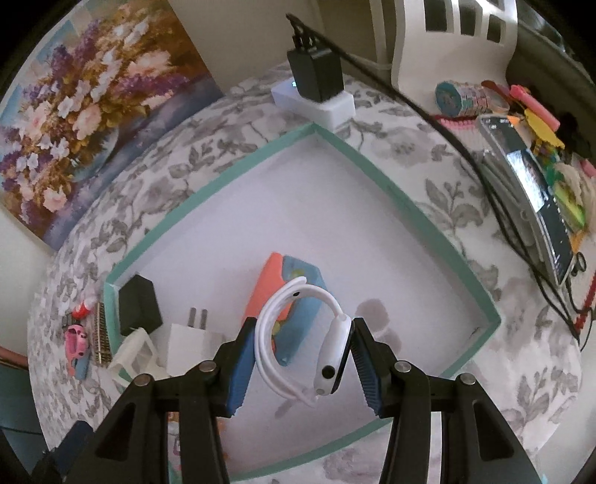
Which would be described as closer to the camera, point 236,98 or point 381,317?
point 381,317

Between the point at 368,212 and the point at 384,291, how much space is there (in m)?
0.064

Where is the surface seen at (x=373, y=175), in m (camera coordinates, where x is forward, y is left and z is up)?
(0.167, -0.057, 0.069)

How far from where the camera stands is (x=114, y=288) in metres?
0.200

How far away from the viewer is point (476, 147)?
0.625 ft

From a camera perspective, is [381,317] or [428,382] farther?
[381,317]

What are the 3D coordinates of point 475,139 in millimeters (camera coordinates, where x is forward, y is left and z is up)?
(196, -220, 155)

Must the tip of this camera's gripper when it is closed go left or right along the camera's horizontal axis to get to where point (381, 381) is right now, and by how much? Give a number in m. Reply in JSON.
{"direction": "right", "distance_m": 0.026}

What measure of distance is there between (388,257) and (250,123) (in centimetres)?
24.6

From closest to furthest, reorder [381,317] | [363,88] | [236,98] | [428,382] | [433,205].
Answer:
[428,382] → [381,317] → [433,205] → [363,88] → [236,98]

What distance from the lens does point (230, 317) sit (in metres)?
0.170

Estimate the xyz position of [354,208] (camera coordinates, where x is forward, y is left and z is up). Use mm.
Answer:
(178, -43, 43)

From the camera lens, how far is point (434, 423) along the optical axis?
0.368 ft

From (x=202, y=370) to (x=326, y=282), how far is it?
0.362 feet

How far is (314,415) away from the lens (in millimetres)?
133

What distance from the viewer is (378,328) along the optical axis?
14.5cm

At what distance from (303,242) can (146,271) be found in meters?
0.175

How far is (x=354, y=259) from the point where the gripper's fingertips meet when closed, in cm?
6.4

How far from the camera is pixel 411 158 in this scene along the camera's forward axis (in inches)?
7.48

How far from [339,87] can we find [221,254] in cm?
21.7

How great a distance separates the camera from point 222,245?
7.64 inches

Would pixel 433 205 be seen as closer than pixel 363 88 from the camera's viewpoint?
Yes

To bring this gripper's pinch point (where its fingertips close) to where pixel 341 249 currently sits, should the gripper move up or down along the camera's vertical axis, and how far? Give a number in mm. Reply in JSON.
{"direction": "up", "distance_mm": 46}

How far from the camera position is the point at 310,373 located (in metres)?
0.144

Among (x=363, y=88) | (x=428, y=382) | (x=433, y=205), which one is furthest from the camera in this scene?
(x=363, y=88)

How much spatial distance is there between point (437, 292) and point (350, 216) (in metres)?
0.089

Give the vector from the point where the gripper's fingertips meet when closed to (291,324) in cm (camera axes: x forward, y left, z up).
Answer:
(1.1, 0.8, -0.2)
